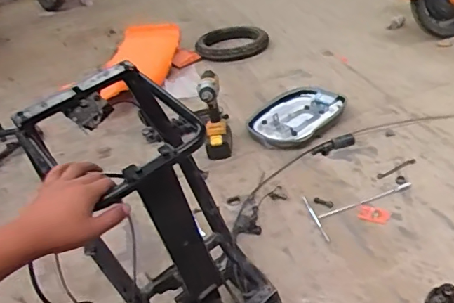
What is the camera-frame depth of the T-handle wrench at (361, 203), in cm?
122.6
